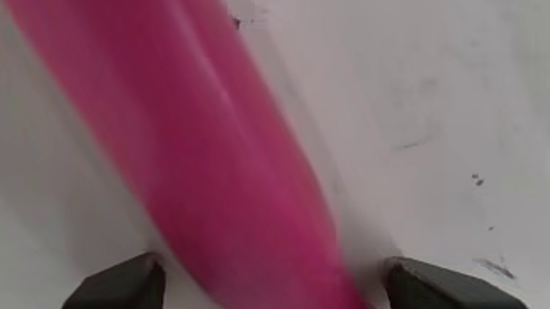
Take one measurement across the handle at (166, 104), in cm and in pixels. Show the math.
Real size ~ 2.2 cm
Endpoints: (102, 146), (248, 53)
Size in pixels = sqrt((248 - 102)**2 + (146 - 53)**2) = 173 px
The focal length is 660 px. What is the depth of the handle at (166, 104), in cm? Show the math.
Distance from the camera = focal length * real size / size in pixels = 660 * 2.2 / 173 = 8.4 cm
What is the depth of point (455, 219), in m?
0.10
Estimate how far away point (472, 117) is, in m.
0.09
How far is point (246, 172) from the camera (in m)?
0.09
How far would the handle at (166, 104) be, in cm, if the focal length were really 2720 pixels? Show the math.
Distance from the camera = focal length * real size / size in pixels = 2720 * 2.2 / 173 = 34.6 cm
